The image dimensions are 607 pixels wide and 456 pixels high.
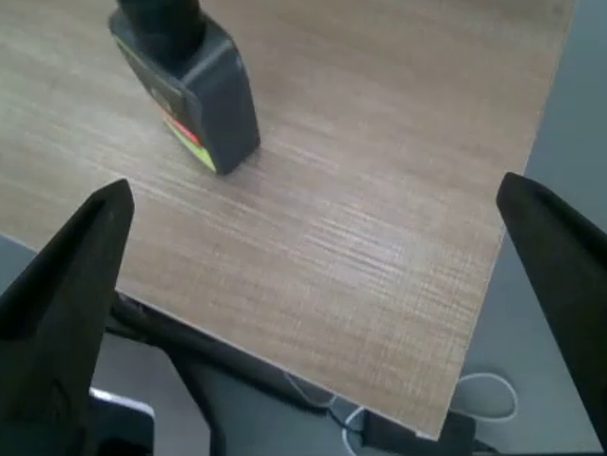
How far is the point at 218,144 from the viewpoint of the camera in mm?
250

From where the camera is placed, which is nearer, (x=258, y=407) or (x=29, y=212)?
(x=29, y=212)

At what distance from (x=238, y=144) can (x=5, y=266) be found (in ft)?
3.169

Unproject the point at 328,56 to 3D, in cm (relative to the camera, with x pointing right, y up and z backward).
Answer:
(1.8, 12.0, -32.9)

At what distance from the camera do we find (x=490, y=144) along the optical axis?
31.7 centimetres

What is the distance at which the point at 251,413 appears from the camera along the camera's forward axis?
3.170 feet

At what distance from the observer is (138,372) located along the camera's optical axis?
0.727 m

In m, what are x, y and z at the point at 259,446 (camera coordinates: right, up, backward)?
(-0.088, -0.439, -0.950)

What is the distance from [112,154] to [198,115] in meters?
0.115

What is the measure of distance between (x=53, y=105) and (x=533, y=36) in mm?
342

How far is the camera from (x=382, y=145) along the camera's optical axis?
0.312m

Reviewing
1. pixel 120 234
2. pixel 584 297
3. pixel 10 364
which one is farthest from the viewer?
pixel 120 234

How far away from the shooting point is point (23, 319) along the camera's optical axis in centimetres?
7.8

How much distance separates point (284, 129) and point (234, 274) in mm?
102

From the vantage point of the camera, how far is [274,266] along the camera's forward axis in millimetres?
286

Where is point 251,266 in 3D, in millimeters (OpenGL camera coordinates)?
(-32, -23, -285)

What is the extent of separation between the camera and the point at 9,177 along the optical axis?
298 mm

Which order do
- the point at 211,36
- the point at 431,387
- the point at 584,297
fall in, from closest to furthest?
the point at 584,297, the point at 211,36, the point at 431,387

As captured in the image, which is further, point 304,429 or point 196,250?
point 304,429

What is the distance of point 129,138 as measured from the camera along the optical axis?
0.307 m

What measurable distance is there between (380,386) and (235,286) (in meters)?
0.100

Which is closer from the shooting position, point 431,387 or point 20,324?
point 20,324

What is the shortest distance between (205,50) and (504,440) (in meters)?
1.012
